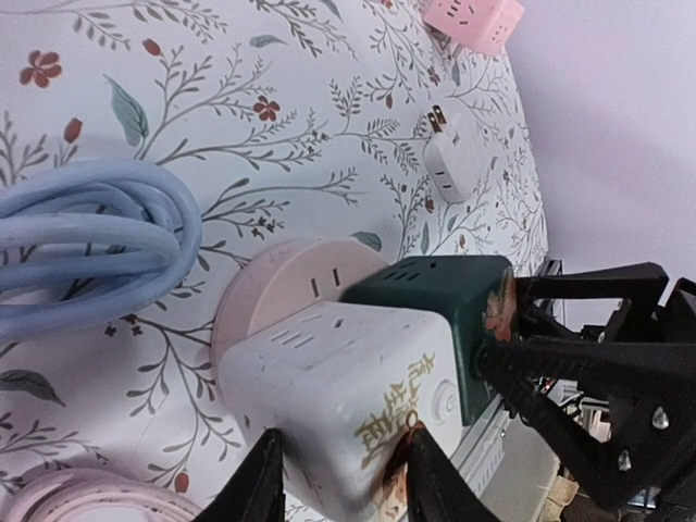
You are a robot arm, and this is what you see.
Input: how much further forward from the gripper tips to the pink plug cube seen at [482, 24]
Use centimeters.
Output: It's 24.0 centimetres.
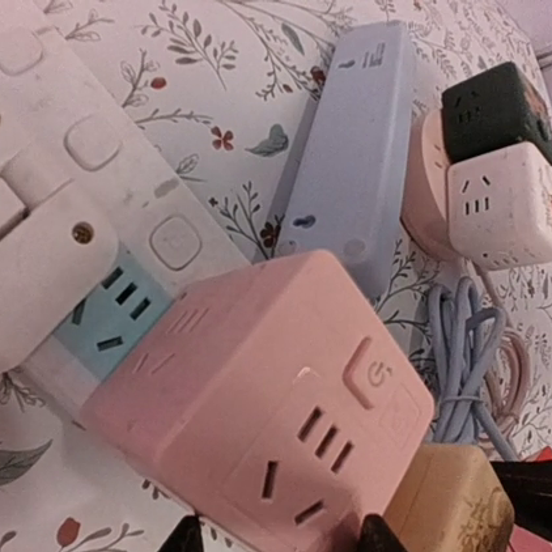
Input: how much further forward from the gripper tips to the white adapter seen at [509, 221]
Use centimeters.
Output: It's 14.5 centimetres.
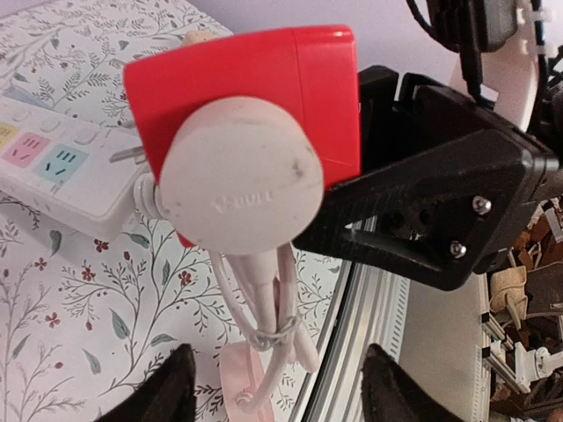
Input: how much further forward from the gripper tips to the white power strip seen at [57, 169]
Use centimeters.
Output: It's 11.3 centimetres.
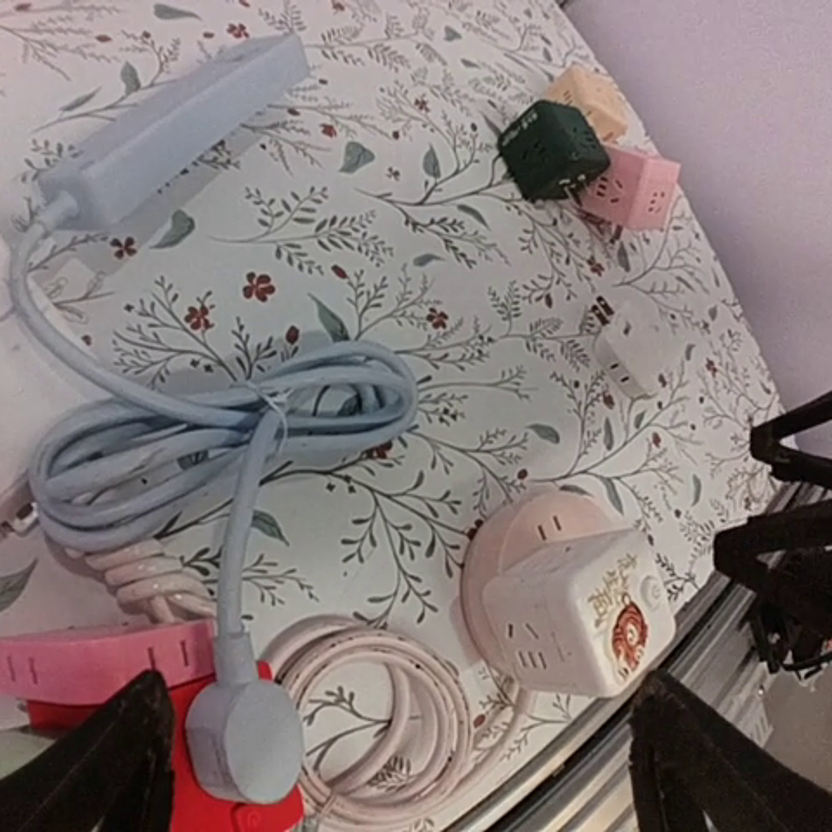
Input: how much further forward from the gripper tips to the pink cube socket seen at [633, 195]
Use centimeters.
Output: It's 37.5 centimetres.
